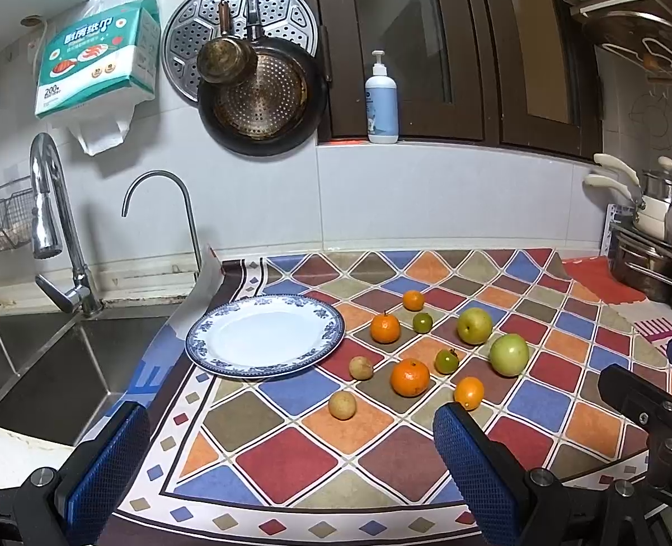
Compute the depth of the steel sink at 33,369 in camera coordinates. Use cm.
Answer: That's 40.1 cm.
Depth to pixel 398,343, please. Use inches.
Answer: Looks like 17.4 in.
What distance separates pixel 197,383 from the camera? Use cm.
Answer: Depth: 36.8 cm.
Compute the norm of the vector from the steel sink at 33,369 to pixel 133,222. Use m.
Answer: Around 0.365 m.
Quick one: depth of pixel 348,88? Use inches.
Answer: Roughly 24.8 in.
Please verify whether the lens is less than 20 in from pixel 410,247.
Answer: nope
